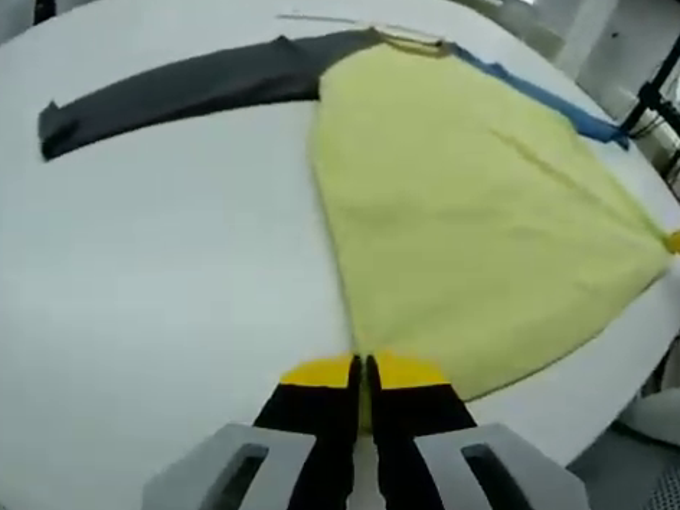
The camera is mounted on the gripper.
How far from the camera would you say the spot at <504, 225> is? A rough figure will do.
182 millimetres, roughly.
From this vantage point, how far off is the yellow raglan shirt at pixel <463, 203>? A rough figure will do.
Close to 185 millimetres.
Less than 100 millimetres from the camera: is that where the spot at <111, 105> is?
Nope
